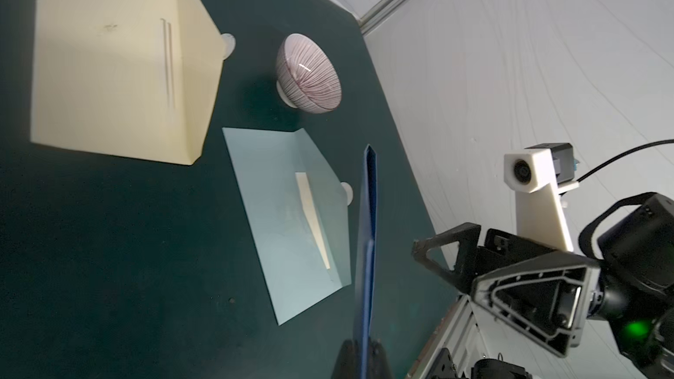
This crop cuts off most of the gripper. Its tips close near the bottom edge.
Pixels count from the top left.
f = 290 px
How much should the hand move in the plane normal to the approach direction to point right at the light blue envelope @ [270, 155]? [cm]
13.9 cm to the left and 6.5 cm down
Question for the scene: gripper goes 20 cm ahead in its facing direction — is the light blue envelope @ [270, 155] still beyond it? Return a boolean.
true
